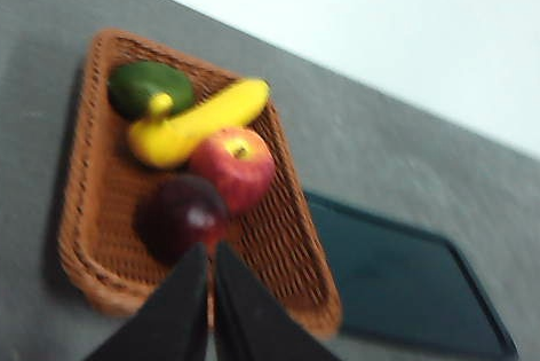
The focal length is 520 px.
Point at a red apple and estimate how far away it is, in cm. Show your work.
Position in the image: (233, 157)
Opposite edges: (209, 136), (263, 194)
Apparent size = sqrt((263 - 209)^2 + (194 - 136)^2) = 79 px
Real size ≈ 6.3 cm
Depth = focal length * real size / apparent size = 520 * 6.3 / 79 = 41.5 cm
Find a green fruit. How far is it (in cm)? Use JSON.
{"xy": [137, 80], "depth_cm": 45.8}
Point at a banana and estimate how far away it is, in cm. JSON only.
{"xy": [163, 142], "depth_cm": 39.7}
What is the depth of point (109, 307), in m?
0.321
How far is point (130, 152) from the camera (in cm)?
45.1
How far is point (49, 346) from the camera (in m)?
0.307
